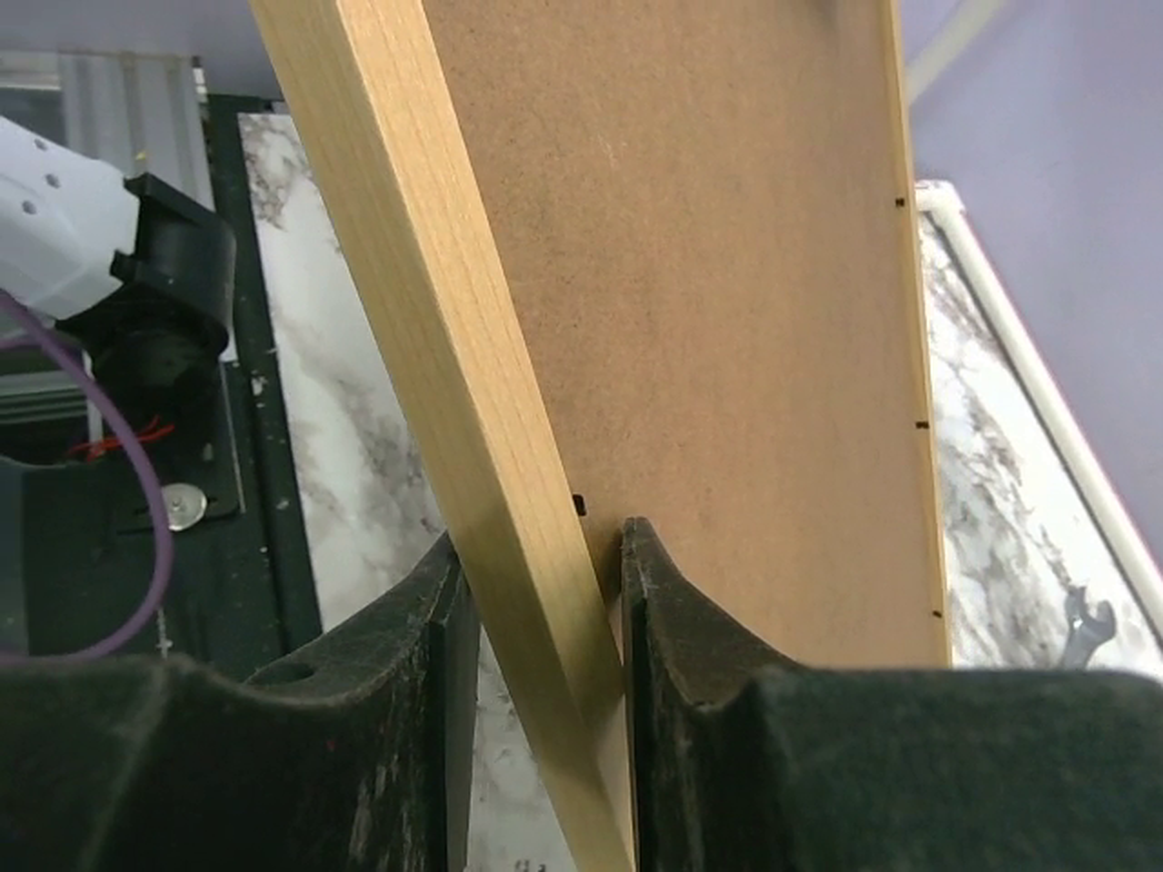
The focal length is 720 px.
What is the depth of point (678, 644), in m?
0.083
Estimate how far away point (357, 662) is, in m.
0.078
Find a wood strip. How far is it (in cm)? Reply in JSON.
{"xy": [357, 64], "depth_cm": 9.2}
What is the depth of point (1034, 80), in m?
0.711
